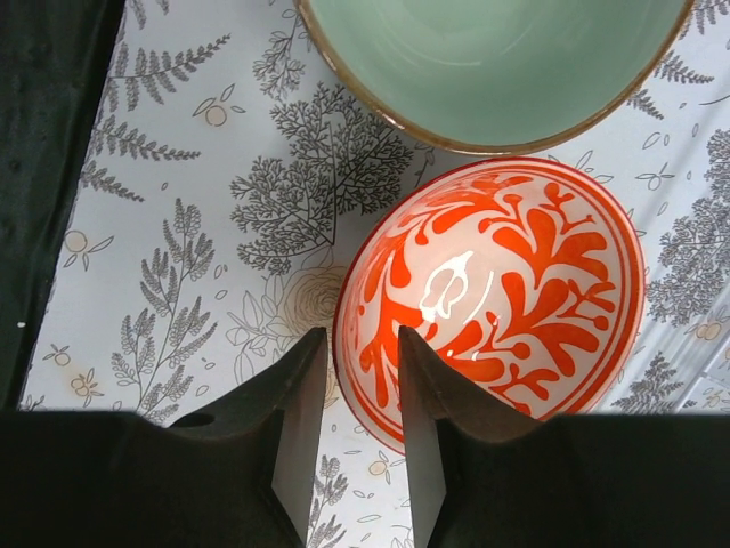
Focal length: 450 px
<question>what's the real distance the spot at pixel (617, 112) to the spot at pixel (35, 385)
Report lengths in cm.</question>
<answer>approx 28.0 cm</answer>
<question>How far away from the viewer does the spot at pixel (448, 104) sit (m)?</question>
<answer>Close to 0.146 m.</answer>
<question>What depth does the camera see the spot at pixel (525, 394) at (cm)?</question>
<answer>Maybe 18.8 cm.</answer>
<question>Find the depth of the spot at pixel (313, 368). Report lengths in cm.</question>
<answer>11.1 cm, roughly.</answer>
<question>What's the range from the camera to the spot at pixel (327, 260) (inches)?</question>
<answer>The spot at pixel (327, 260) sits about 7.7 in away.</answer>
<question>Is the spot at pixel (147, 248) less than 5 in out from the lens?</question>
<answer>no</answer>
